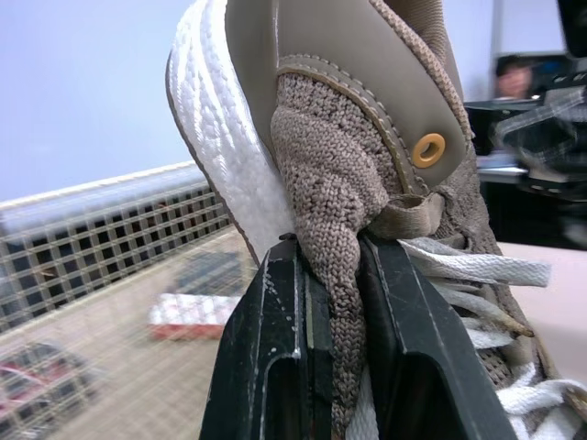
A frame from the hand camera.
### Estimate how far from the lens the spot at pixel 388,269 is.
~69 mm

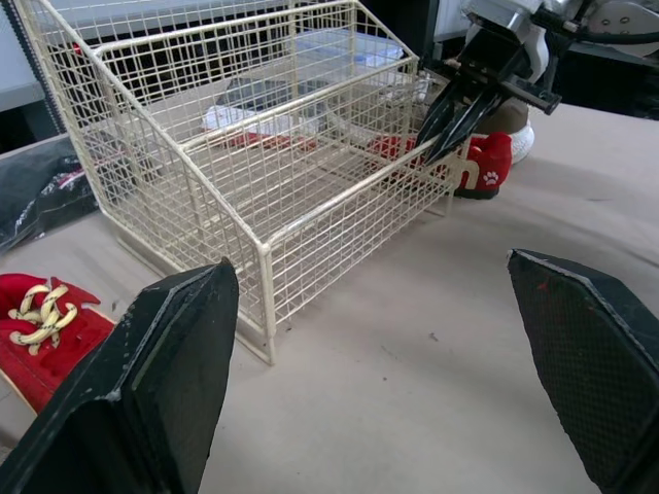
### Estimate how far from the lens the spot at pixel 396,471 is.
~209 mm

